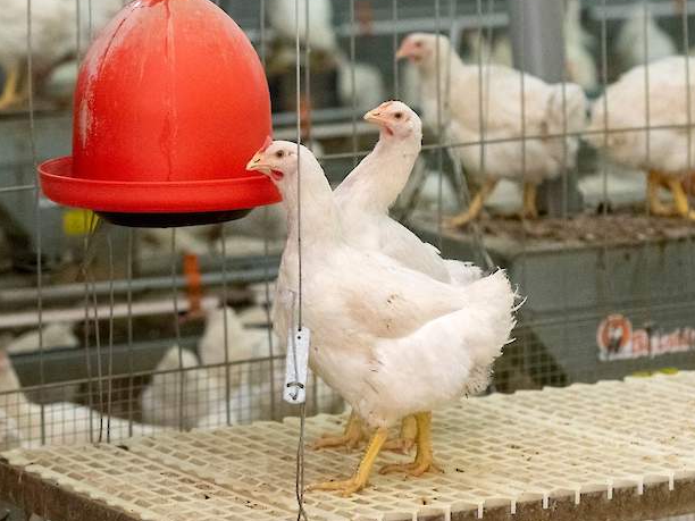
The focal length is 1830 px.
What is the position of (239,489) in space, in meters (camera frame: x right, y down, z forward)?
(-0.19, 0.39, 3.14)

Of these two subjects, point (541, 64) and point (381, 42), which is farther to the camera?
point (381, 42)

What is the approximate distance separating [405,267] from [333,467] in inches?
15.5

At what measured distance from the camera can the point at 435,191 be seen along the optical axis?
5653 millimetres

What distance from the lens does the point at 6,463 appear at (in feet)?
11.2

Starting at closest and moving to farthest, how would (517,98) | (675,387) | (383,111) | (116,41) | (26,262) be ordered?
(116,41), (383,111), (675,387), (517,98), (26,262)

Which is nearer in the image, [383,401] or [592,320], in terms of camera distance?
[383,401]

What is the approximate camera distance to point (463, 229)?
4.65m

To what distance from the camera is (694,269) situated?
4.56m

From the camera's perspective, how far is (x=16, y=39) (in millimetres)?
5313

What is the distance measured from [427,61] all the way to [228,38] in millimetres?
2203

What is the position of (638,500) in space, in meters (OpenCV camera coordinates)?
(0.49, 0.40, 3.08)

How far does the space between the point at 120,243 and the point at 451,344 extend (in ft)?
8.43

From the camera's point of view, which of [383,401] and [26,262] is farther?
[26,262]

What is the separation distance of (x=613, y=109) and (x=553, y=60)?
200 mm

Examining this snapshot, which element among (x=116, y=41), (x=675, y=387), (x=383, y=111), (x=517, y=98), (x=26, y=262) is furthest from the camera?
(x=26, y=262)

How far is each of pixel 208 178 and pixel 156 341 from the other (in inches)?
107

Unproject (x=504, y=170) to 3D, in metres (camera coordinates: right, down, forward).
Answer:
(0.41, -0.23, 4.72)

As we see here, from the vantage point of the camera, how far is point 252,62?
2736 millimetres

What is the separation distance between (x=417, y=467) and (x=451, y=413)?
1.51 feet

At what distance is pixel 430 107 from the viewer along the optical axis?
488cm

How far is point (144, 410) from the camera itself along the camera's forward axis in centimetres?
466

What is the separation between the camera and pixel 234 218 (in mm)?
2793
